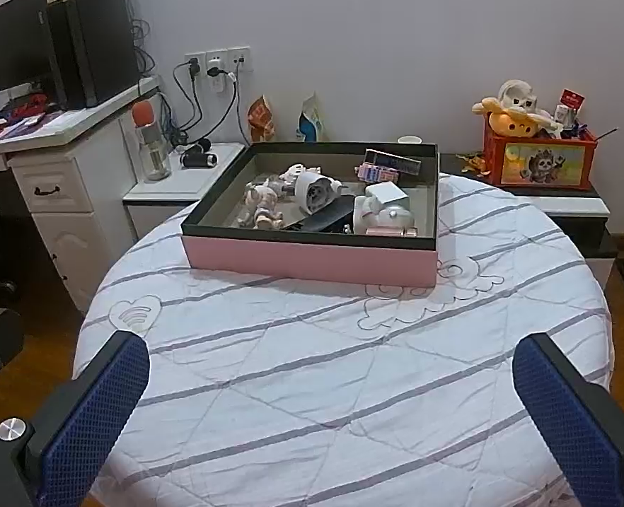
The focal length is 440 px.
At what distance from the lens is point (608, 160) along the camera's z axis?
1.291 meters

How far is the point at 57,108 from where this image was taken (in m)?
1.259

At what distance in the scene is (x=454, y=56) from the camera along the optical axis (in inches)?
48.34

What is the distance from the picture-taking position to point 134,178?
1.375m

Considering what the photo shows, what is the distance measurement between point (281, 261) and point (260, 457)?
22.0cm

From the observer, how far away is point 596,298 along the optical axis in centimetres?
38.9

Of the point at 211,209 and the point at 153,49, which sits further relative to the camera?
the point at 153,49

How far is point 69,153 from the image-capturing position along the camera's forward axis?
1.072 m

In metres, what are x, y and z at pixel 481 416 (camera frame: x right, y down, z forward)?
(0.131, 0.131, 0.308)

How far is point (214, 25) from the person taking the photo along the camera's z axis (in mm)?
1311

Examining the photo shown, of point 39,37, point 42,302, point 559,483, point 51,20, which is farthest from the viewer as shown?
point 42,302

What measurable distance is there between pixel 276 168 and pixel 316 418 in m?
0.430

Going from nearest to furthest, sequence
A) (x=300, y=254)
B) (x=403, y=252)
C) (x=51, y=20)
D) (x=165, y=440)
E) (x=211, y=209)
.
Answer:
(x=165, y=440) → (x=403, y=252) → (x=300, y=254) → (x=211, y=209) → (x=51, y=20)

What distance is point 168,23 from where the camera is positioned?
1332 millimetres

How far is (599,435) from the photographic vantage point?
0.224ft

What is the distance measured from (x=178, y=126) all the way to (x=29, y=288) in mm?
1021

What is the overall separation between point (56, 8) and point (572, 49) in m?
1.638

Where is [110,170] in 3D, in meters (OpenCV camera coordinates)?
(-0.635, -0.250, 1.251)

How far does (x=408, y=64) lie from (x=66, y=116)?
1106mm

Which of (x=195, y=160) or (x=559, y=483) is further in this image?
(x=195, y=160)

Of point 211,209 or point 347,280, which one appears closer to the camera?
point 347,280

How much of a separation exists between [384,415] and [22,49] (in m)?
1.824

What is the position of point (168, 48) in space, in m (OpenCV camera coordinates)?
(-0.526, -0.728, 1.389)
